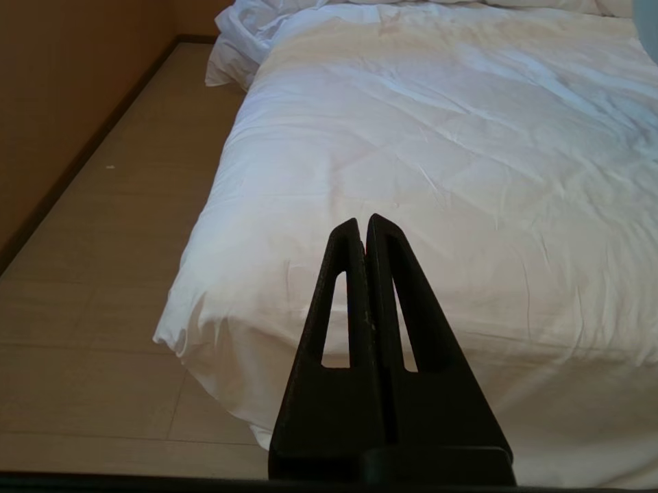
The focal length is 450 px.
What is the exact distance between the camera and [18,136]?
1277 mm

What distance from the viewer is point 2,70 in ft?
3.935

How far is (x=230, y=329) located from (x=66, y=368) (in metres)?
0.782

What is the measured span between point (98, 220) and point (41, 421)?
0.657 m

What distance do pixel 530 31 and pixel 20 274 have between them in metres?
1.490

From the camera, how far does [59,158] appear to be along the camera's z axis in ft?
4.857

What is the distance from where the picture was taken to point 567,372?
47.4 centimetres

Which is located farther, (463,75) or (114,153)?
(114,153)

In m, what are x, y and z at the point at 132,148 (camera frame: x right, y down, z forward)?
(-0.748, -0.371, 1.675)

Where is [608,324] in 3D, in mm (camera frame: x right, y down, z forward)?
(291, 81, 460)

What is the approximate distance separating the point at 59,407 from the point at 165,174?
858 mm

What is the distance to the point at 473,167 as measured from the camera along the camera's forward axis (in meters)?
0.617

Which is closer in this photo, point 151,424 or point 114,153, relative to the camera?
point 151,424

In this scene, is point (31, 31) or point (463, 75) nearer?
point (463, 75)

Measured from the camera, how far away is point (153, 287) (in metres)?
1.201

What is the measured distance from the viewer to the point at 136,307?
45.30 inches

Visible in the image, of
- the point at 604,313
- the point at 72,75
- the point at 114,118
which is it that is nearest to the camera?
the point at 604,313

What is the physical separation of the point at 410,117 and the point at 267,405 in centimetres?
48.5

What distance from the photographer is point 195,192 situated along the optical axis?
1.496 meters

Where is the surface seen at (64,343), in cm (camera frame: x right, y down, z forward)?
(-65.1, 23.8, 106.9)

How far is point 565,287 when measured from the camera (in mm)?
478

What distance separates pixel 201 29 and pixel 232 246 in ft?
8.179

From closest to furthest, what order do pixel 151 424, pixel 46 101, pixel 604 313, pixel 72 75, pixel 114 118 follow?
pixel 604 313
pixel 151 424
pixel 46 101
pixel 72 75
pixel 114 118
